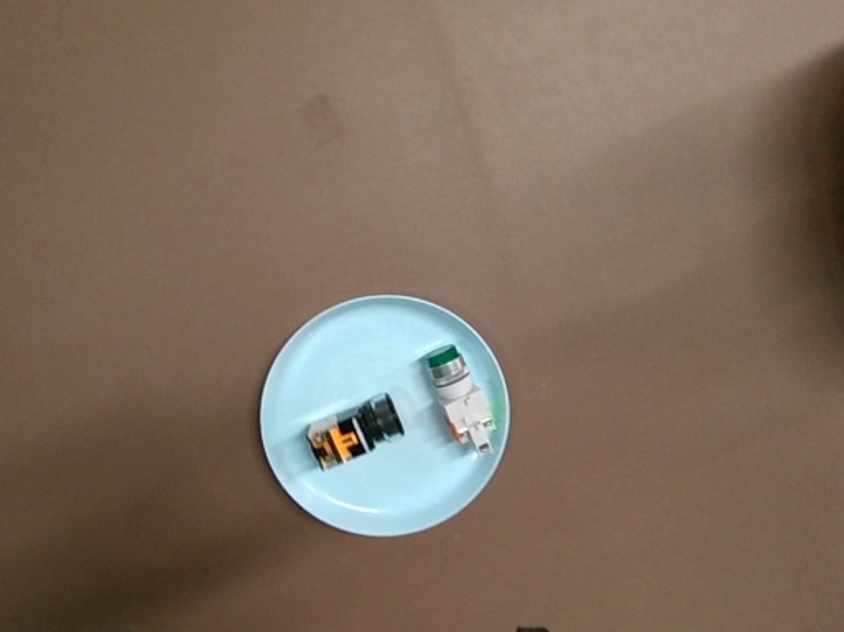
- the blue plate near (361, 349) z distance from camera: 19 inches
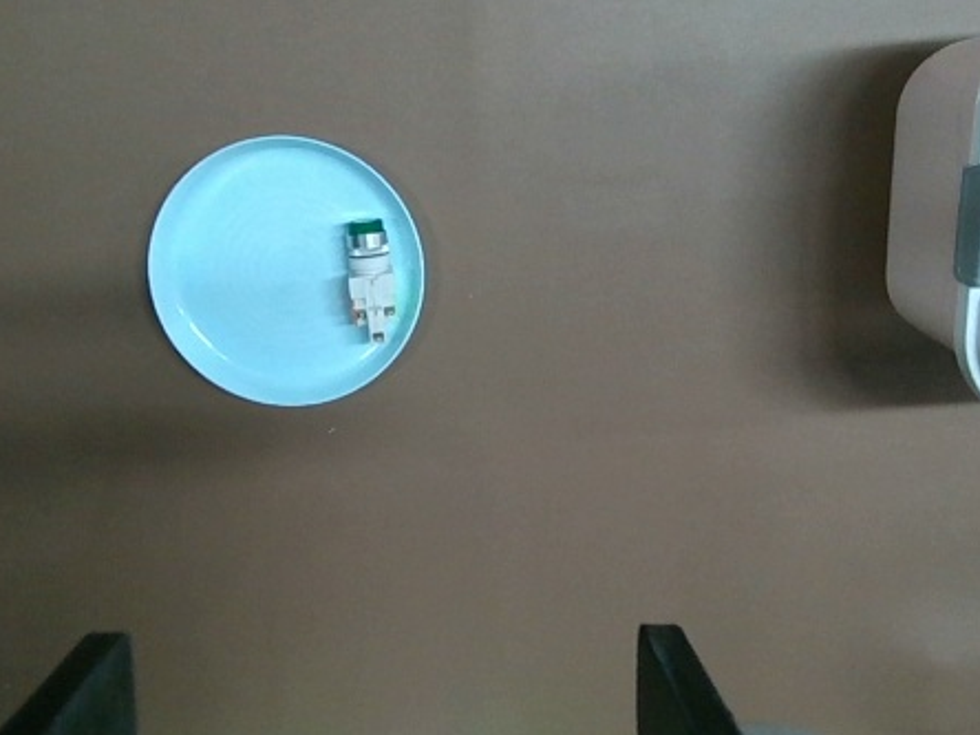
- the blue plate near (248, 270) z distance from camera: 23 inches
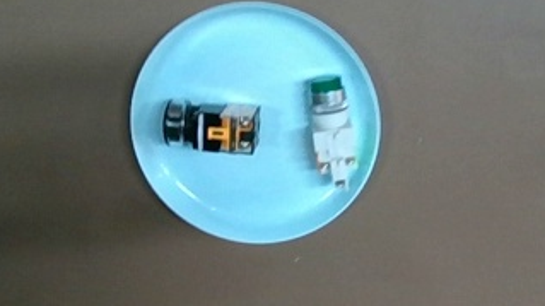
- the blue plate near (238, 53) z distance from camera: 19 inches
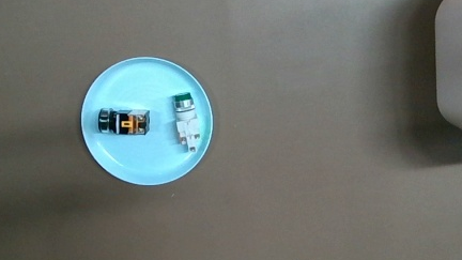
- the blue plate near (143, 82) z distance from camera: 23 inches
